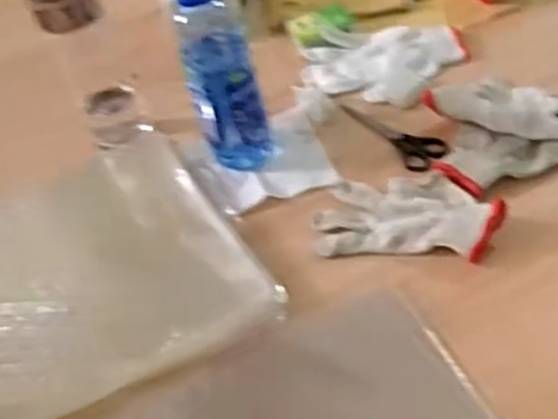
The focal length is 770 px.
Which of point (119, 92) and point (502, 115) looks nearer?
point (502, 115)

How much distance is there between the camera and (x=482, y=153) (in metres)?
0.803

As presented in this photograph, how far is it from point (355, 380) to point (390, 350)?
41 millimetres

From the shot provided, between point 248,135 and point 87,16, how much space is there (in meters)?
0.191

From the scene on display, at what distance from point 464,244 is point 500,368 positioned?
0.135m

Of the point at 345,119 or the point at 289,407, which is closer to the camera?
the point at 289,407

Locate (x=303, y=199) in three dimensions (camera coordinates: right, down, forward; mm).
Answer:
(27, -9, 807)

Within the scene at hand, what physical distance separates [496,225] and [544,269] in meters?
0.066

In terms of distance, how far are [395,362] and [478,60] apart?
1.503 feet

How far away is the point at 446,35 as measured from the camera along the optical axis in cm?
94.9

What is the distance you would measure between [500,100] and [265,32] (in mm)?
351

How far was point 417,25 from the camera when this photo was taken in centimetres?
97.9

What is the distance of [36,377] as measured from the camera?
70.2 cm

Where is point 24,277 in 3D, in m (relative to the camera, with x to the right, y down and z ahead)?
(-0.247, 0.071, 0.821)

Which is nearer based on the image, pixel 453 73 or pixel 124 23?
pixel 453 73

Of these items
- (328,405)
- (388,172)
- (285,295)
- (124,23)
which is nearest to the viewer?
(328,405)

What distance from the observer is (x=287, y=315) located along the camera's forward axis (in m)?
0.705

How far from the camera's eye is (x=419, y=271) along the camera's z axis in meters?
0.710

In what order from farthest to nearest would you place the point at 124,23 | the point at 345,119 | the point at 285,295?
the point at 124,23 > the point at 345,119 > the point at 285,295

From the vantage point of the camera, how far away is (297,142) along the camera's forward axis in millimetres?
882

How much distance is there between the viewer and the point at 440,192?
0.763 m

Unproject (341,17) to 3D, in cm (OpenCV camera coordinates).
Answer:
(8.3, -23.7, 100.6)

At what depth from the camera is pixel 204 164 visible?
87.4 centimetres
